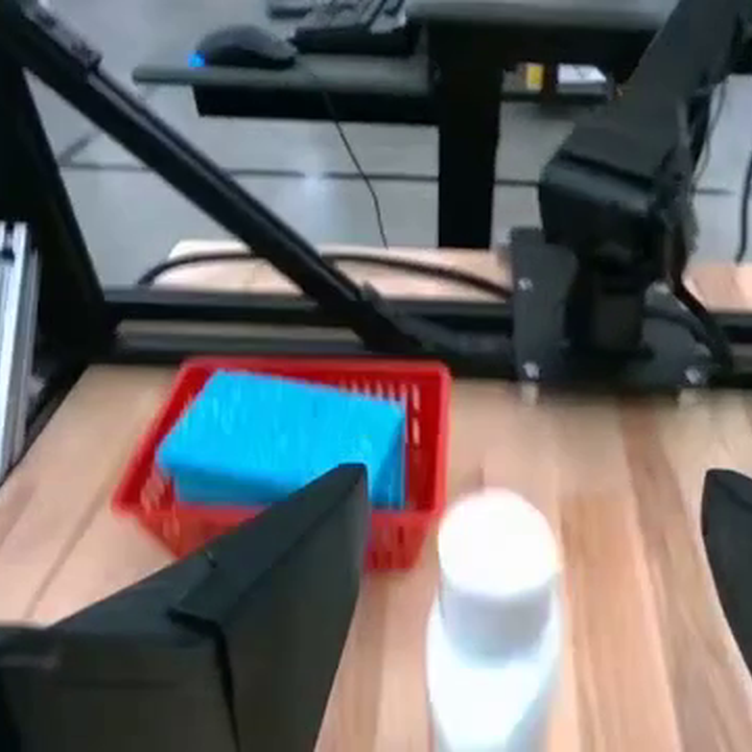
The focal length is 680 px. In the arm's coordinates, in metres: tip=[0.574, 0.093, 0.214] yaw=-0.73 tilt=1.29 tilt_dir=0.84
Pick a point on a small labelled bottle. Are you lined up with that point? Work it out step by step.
Small labelled bottle: pixel (494, 629)
Where the gripper would land if lowered straight down: (514, 718)
Error right in the picture ~ -0.005 m
Error up in the picture ~ 0.009 m
Picture right, in the arm's axes = (cos(yaw), sin(yaw)) = (cos(-0.73), sin(-0.73)) = (0.745, -0.667)
Picture up, in the arm's axes = (-sin(yaw), cos(yaw)) = (0.667, 0.745)
Move = error right * picture right + error up * picture up = -0.005 * (0.745, -0.667) + 0.009 * (0.667, 0.745) = (0.002, 0.010) m
New position = tip + move = (0.574, 0.093) + (0.002, 0.010) = (0.576, 0.103) m
Distance to move = sqrt(0.002**2 + 0.010**2) = 0.010 m
Lined up (within 0.02 m)? 0.010 < 0.02, so yes
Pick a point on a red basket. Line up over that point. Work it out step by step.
Red basket: pixel (186, 525)
Where the gripper would land if lowered straight down: (514, 718)
Error right in the picture ~ -0.143 m
Error up in the picture ~ 0.140 m
Picture right, in the arm's axes = (cos(yaw), sin(yaw)) = (cos(-0.73), sin(-0.73)) = (0.745, -0.667)
Picture up, in the arm's axes = (-sin(yaw), cos(yaw)) = (0.667, 0.745)
Move = error right * picture right + error up * picture up = -0.143 * (0.745, -0.667) + 0.140 * (0.667, 0.745) = (-0.013, 0.200) m
New position = tip + move = (0.574, 0.093) + (-0.013, 0.200) = (0.561, 0.293) m
Distance to move = sqrt((-0.013)**2 + 0.200**2) = 0.200 m
Already lined up (within 0.02 m)? 0.200 >= 0.02, so no
